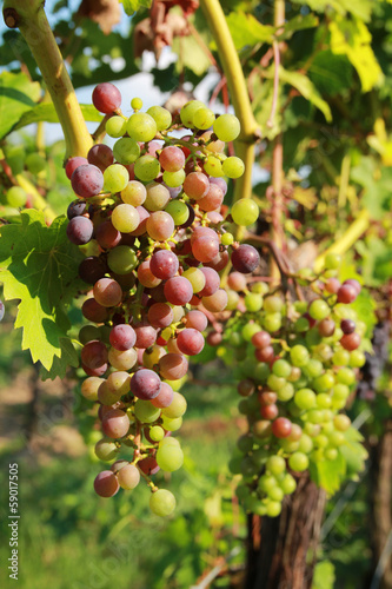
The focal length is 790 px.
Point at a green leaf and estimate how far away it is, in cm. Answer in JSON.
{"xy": [52, 114], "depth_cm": 45.2}
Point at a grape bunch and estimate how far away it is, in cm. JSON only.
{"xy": [151, 275], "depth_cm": 37.3}
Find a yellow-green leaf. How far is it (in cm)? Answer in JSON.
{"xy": [356, 50], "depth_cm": 64.6}
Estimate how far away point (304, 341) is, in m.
0.501
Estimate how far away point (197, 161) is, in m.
0.385
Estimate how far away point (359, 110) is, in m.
0.817
